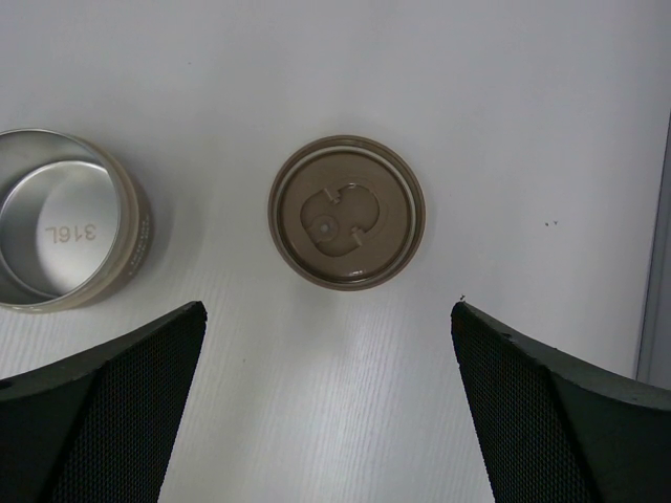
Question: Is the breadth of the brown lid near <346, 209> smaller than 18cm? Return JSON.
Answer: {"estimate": true}

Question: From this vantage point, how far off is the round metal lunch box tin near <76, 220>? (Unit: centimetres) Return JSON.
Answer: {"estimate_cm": 29.4}

